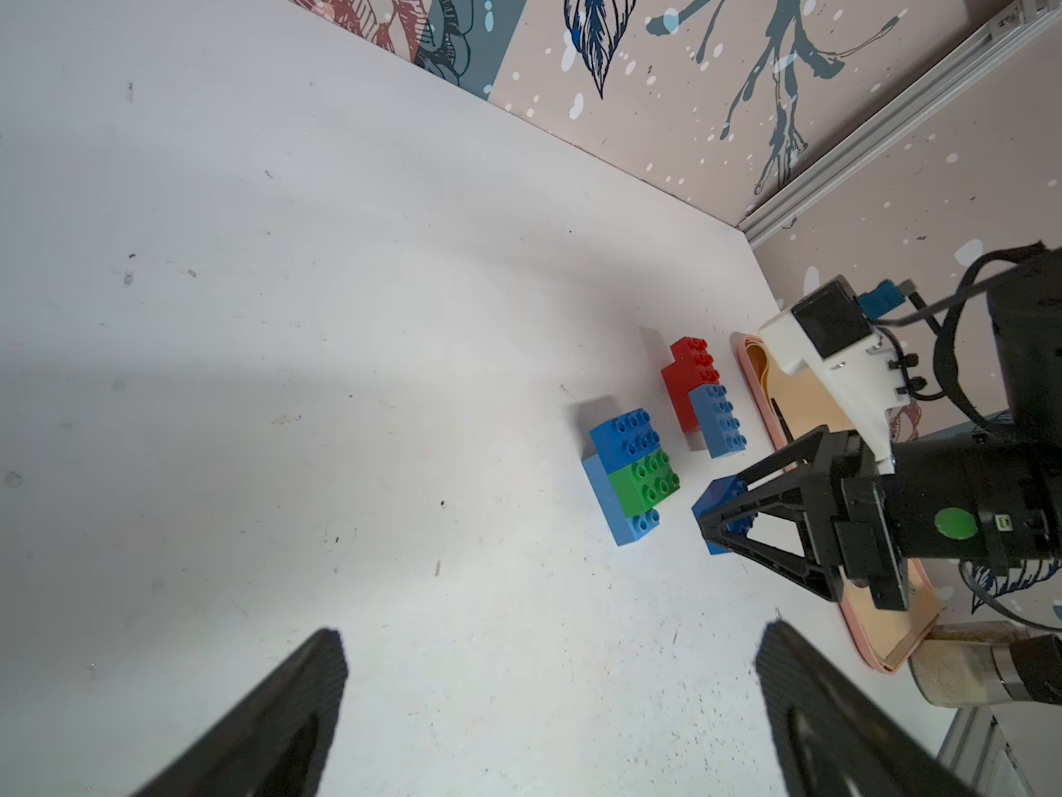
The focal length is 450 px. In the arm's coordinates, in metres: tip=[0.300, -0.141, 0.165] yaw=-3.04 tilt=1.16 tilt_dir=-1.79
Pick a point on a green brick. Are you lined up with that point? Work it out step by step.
Green brick: at (644, 483)
Going straight down, the gripper lands at: (344, 677)
Offset right in the picture ≈ 0.167 m
Offset up in the picture ≈ 0.114 m
Picture right, in the arm's axes = (cos(yaw), sin(yaw)) = (cos(-3.04), sin(-3.04)) = (-0.995, -0.101)
Picture up, in the arm's axes = (-sin(yaw), cos(yaw)) = (0.101, -0.995)
Move = offset right × picture right + offset up × picture up = 0.167 × (-0.995, -0.101) + 0.114 × (0.101, -0.995) = (-0.155, -0.130) m
Target = tip + move = (0.300, -0.141) + (-0.155, -0.130) = (0.145, -0.271) m
Distance to move = √((-0.155)² + (-0.130)²) = 0.202 m
Lined up (within 0.02 m)? 0.202 ≥ 0.02, so no
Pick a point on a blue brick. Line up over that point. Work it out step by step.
Blue brick: at (711, 405)
Going straight down, the gripper lands at: (344, 677)
Offset right in the picture ≈ 0.267 m
Offset up in the picture ≈ 0.208 m
Picture right, in the arm's axes = (cos(yaw), sin(yaw)) = (cos(-3.04), sin(-3.04)) = (-0.995, -0.101)
Picture up, in the arm's axes = (-sin(yaw), cos(yaw)) = (0.101, -0.995)
Move = offset right × picture right + offset up × picture up = 0.267 × (-0.995, -0.101) + 0.208 × (0.101, -0.995) = (-0.245, -0.234) m
Target = tip + move = (0.300, -0.141) + (-0.245, -0.234) = (0.055, -0.375) m
Distance to move = √((-0.245)² + (-0.234)²) = 0.339 m
Already lined up (within 0.02 m)? 0.339 ≥ 0.02, so no
